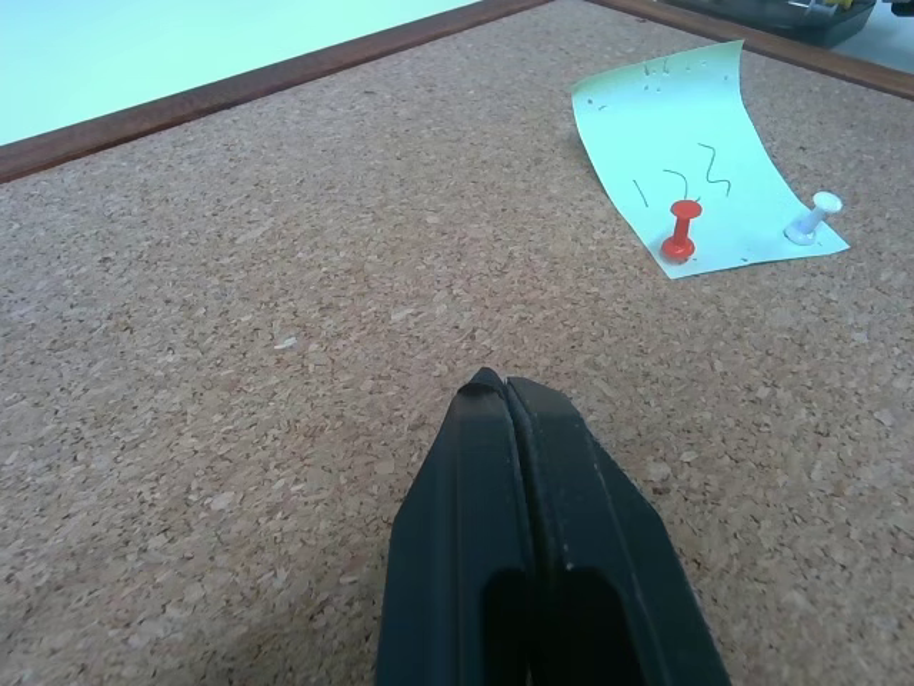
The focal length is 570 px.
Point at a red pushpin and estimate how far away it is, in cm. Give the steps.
Pixel: (681, 233)
Edge pixels: (675, 262), (686, 200)
Size in the image = sqrt((686 - 675)^2 + (262 - 200)^2) = 63 px
Real size: about 1.5 cm
Distance = focal length * real size / size in the image = 570 * 1.5 / 63 = 13.6 cm
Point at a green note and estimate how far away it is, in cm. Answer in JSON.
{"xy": [700, 159], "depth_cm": 16.8}
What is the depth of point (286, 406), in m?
0.108
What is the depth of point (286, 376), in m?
0.113
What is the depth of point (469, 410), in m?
0.084
